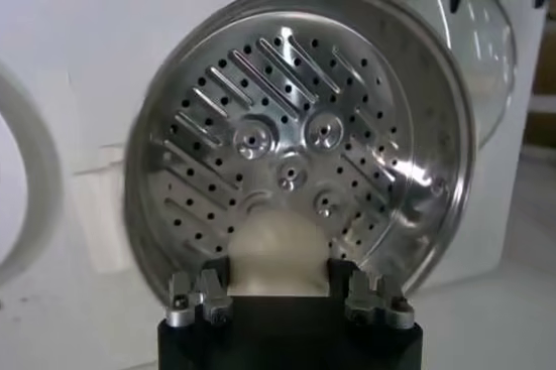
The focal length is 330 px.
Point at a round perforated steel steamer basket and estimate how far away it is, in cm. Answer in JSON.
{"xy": [305, 116], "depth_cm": 30.9}
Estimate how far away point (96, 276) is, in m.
0.445
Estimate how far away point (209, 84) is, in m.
0.279
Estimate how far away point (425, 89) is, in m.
0.304
